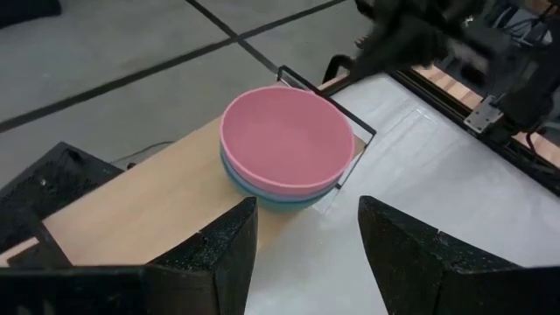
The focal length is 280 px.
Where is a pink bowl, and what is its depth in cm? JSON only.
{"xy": [286, 136], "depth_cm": 36.0}
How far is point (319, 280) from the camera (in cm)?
48.1
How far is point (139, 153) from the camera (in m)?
1.526
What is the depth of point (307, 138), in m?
0.356
